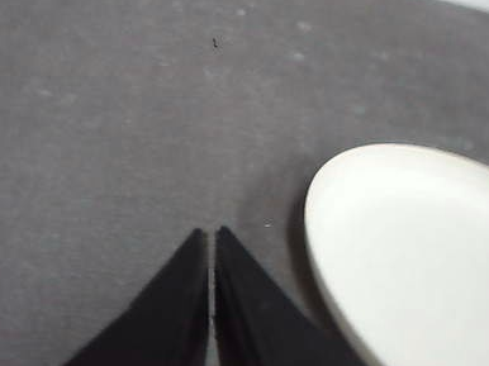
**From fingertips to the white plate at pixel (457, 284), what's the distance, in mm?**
240mm

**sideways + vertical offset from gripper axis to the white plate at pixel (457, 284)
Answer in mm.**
right: 132mm; down: 128mm

